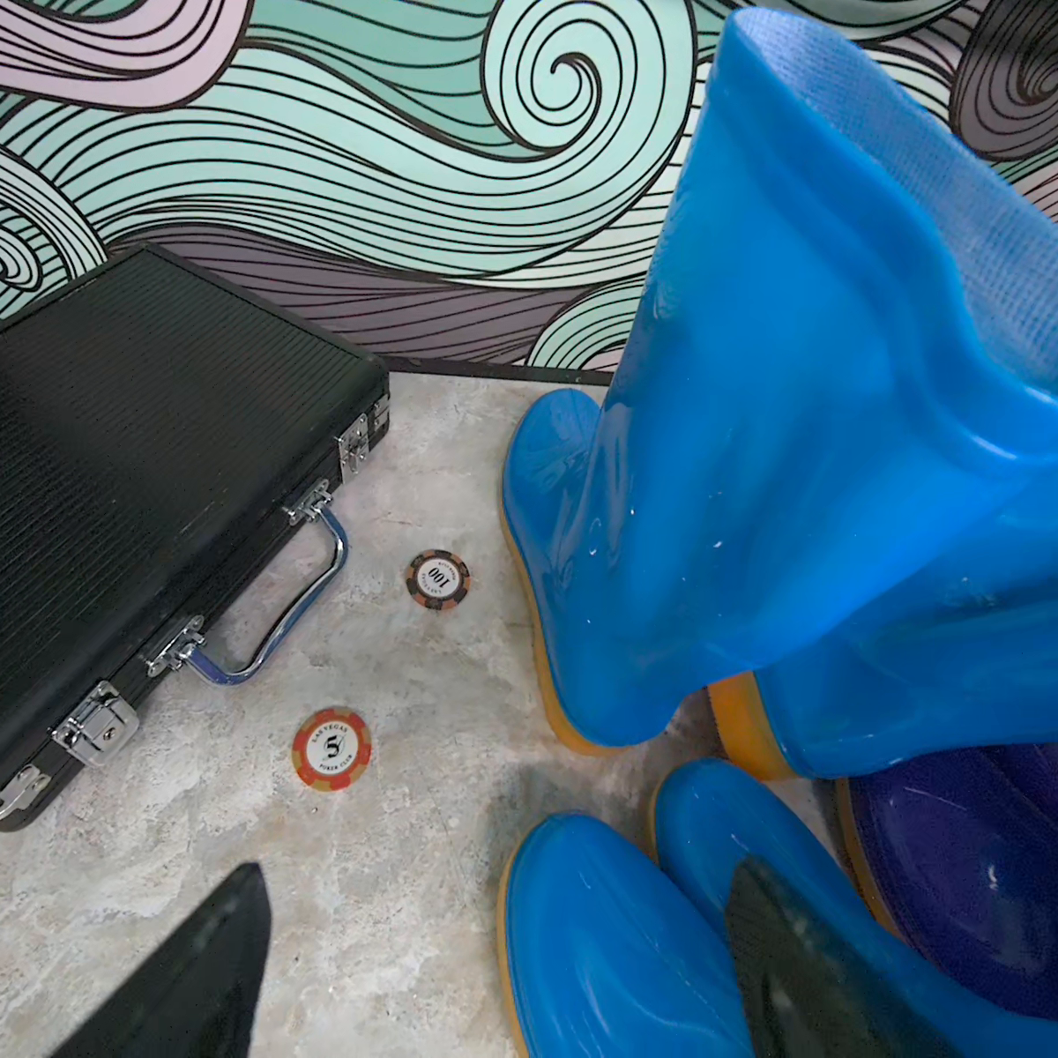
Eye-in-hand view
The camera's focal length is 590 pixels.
- Which way must the camera pan, left or right, for the red poker chip at <331, 740> to leave the frame without ever passing the middle?
= right
- To set a sponge in the opposite half of the image from the red poker chip at <331, 740>, should the robot put it in the left or right half?
= right
